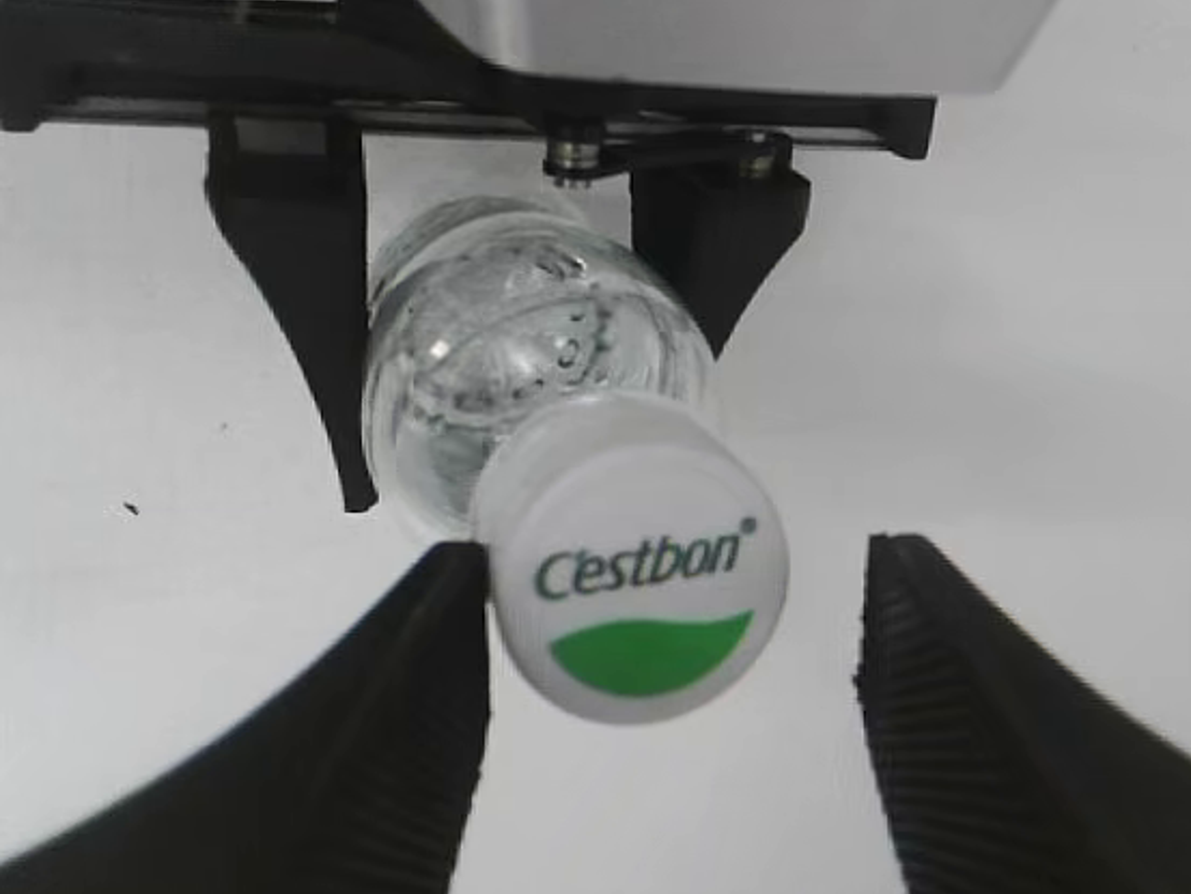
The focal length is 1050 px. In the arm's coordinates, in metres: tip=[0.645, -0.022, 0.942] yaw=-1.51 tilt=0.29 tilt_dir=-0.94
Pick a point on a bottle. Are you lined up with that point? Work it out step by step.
Bottle: at (520, 380)
Going straight down, the gripper lands at: (684, 617)
Gap right in the image ≈ -0.013 m
Gap up in the image ≈ 0.019 m
Image right, in the arm's axes = (cos(yaw), sin(yaw)) = (cos(-1.51), sin(-1.51)) = (0.061, -0.998)
Image up, in the arm's axes = (-sin(yaw), cos(yaw)) = (0.998, 0.061)
Move = gap right × image right + gap up × image up = -0.013 × (0.061, -0.998) + 0.019 × (0.998, 0.061) = (0.018, 0.014) m
New position = tip + move = (0.645, -0.022) + (0.018, 0.014) = (0.663, -0.008) m
Distance to move = √(0.018² + 0.014²) = 0.023 m
Lined up (within 0.02 m)? 0.023 ≥ 0.02, so no
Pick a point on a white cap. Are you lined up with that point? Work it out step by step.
White cap: at (638, 559)
Going straight down, the gripper lands at: (684, 617)
Gap right in the image ≈ -0.008 m
Gap up in the image ≈ 0.015 m
Image right, in the arm's axes = (cos(yaw), sin(yaw)) = (cos(-1.51), sin(-1.51)) = (0.061, -0.998)
Image up, in the arm's axes = (-sin(yaw), cos(yaw)) = (0.998, 0.061)
Move = gap right × image right + gap up × image up = -0.008 × (0.061, -0.998) + 0.015 × (0.998, 0.061) = (0.014, 0.009) m
New position = tip + move = (0.645, -0.022) + (0.014, 0.009) = (0.659, -0.013) m
Distance to move = √(0.014² + 0.009²) = 0.017 m
Lined up (within 0.02 m)? 0.017 < 0.02, so yes
